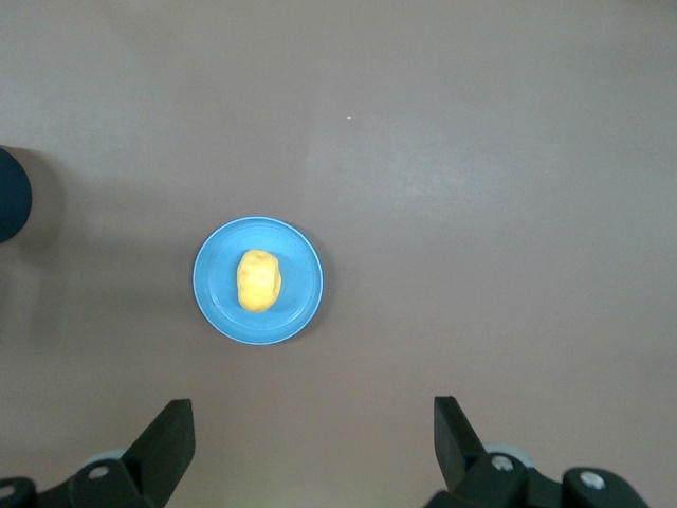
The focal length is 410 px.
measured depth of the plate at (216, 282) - 63.7 cm
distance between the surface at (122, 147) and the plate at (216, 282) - 25.0 cm
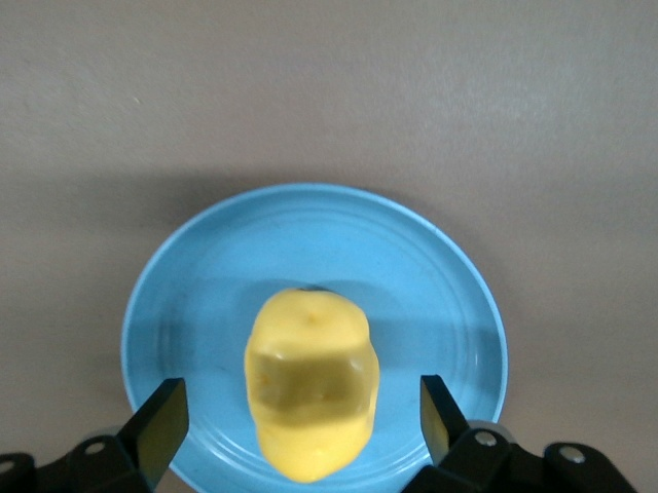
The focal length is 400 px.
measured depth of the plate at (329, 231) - 20.1 cm
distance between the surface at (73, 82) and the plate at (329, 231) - 15.1 cm
